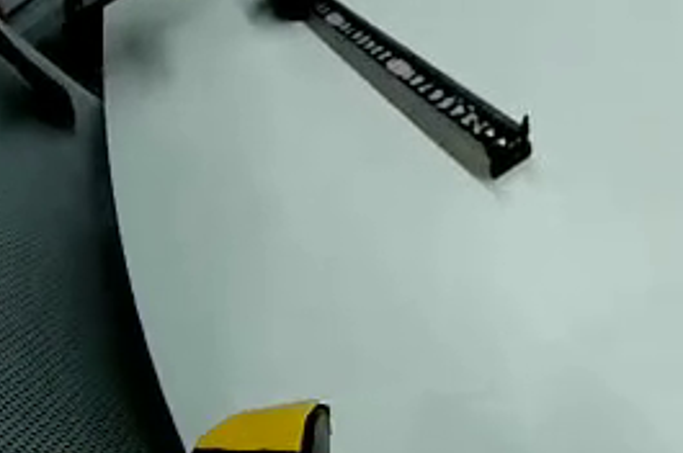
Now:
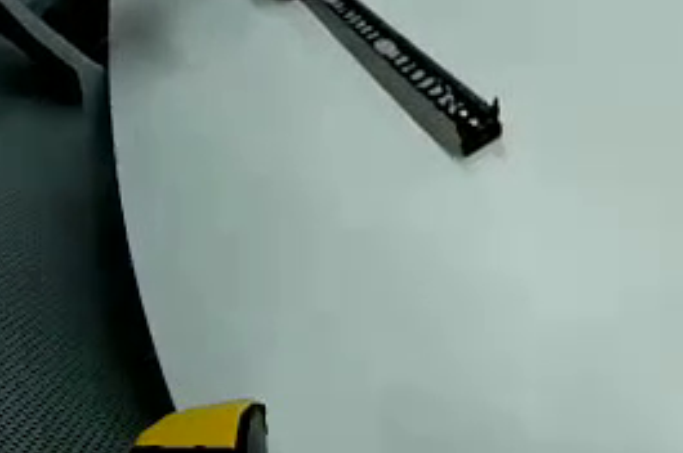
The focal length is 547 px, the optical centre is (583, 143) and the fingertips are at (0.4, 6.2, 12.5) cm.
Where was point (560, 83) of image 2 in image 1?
[576, 94]
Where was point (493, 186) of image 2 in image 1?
[518, 205]
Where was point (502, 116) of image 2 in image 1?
[531, 135]
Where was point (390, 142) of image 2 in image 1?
[408, 164]
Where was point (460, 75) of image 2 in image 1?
[482, 95]
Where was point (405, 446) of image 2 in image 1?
out of view
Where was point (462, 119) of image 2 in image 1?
[489, 139]
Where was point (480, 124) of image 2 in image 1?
[509, 144]
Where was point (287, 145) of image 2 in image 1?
[297, 169]
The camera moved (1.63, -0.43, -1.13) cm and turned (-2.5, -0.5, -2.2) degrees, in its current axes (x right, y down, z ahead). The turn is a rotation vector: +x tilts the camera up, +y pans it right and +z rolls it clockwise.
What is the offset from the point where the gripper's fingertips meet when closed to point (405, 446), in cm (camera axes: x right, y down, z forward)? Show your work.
Same point in image 1: out of view, so can't triangulate
Depth by eye ≈ 16.8 cm
Right of the camera ≈ -6.4 cm
Down from the camera ≈ 11.0 cm
From the fingertips = (right, down, depth) - fingertips = (-6.4, 11.0, 16.8) - (0.4, 6.2, 12.5) = (-6.8, 4.8, 4.3) cm
Would closing now pinch that exact spot? no
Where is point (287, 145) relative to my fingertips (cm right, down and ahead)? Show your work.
Same point in image 1: (297, 169)
Lens distortion: too large to triangulate
Depth by eye ≈ 27.0 cm
Right of the camera ≈ -16.3 cm
Down from the camera ≈ 0.1 cm
From the fingertips = (right, down, depth) - fingertips = (-16.3, 0.1, 27.0) - (0.4, 6.2, 12.5) = (-16.7, -6.1, 14.5) cm
Would closing now pinch that exact spot? no
